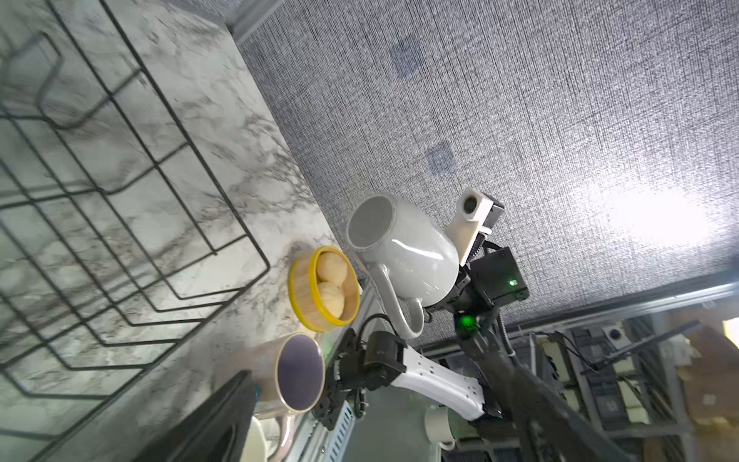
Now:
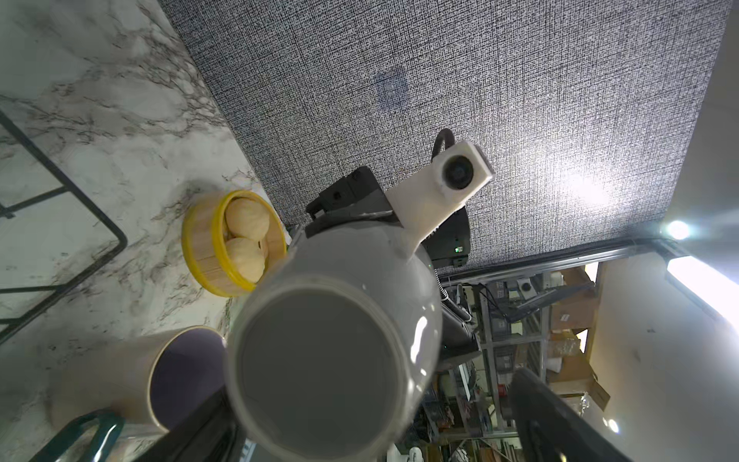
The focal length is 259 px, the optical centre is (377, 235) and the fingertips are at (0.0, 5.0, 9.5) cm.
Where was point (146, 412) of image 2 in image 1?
[275, 390]
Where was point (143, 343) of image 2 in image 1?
[269, 344]
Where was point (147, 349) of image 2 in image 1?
[273, 344]
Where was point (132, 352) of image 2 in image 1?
[263, 347]
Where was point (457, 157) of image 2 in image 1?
[468, 194]
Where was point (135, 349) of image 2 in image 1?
[264, 348]
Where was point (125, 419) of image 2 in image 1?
[260, 394]
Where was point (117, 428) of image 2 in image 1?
[257, 397]
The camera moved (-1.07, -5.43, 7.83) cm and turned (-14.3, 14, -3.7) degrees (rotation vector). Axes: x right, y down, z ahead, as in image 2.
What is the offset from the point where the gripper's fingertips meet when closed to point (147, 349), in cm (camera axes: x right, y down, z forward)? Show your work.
Same point in image 1: (273, 344)
Lens distortion: small
Corrected for the turn = (273, 344) rotated by (14.3, -14, 3.7) degrees = (195, 274)
Shift in y = 274 - 349 = -75 px
Pixels from centre = 274 - 235 = 39 px
Depth = (focal length * move down - pixels from centre * move ahead) / shift = (259 * (-5.43) - 39 * 7.83) / (-75) = (-1406.37 - 305.37) / (-75) = -1711.74 / (-75) = 22.8 cm
Right of the camera: about -20.4 cm
Down from the camera: about 9.5 cm
Offset = (right, down, depth) - fingertips = (-20.4, 9.5, 22.8) - (0.0, 5.0, 9.5) = (-20.4, 4.5, 13.3) cm
Would the fingertips close on that exact spot? no
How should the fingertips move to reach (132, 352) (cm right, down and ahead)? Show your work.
Same point in image 1: (263, 347)
Lens distortion: small
Corrected for the turn = (263, 347) rotated by (14.3, -14, 3.7) degrees = (183, 277)
Shift in y = 277 - 352 = -75 px
Pixels from centre = 277 - 235 = 42 px
Depth = (focal length * move down - pixels from centre * move ahead) / shift = (259 * (-5.43) - 42 * 7.83) / (-75) = (-1406.37 - 328.86) / (-75) = -1735.23 / (-75) = 23.1 cm
Right of the camera: about -22.1 cm
Down from the camera: about 9.9 cm
Offset = (right, down, depth) - fingertips = (-22.1, 9.9, 23.1) - (0.0, 5.0, 9.5) = (-22.1, 4.9, 13.6) cm
Would the fingertips close on that exact spot? no
